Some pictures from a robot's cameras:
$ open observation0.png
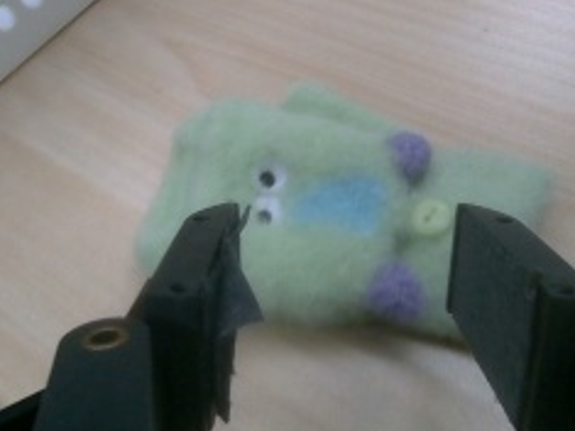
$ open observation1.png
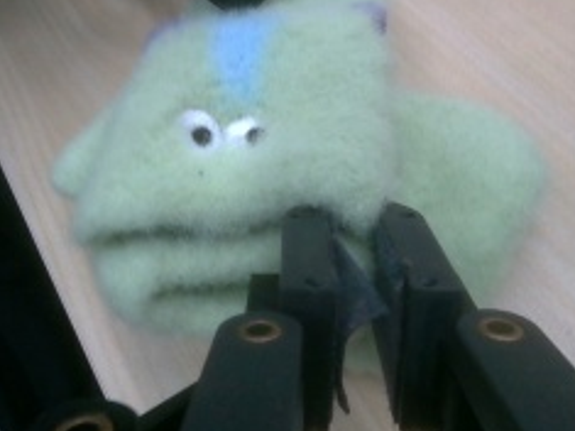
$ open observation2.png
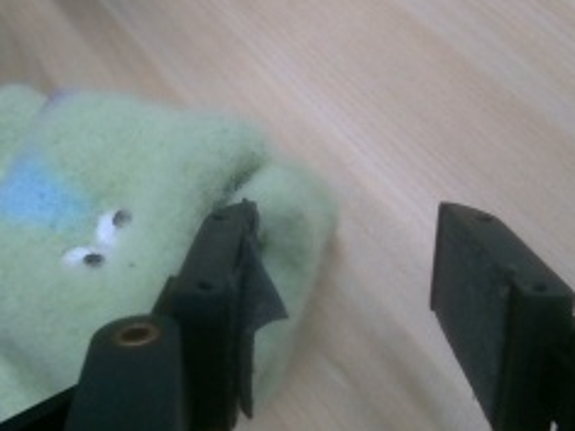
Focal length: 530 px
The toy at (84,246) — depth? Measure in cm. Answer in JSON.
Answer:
{"value_cm": 13.3}
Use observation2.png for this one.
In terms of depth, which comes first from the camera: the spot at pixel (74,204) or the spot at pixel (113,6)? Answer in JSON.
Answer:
{"value": "spot at pixel (74,204)"}
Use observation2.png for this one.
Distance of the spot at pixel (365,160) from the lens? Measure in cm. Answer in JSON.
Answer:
{"value_cm": 16.3}
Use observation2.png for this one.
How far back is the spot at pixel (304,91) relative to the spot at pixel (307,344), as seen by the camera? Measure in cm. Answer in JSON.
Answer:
{"value_cm": 3.5}
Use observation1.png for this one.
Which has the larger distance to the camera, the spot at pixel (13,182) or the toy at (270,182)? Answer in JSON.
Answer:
{"value": "spot at pixel (13,182)"}
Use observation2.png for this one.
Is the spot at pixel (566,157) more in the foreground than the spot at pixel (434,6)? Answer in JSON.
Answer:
{"value": true}
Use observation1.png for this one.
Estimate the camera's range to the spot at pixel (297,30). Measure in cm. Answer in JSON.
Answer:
{"value_cm": 10.6}
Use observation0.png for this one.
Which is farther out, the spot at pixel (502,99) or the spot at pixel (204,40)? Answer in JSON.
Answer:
{"value": "spot at pixel (204,40)"}
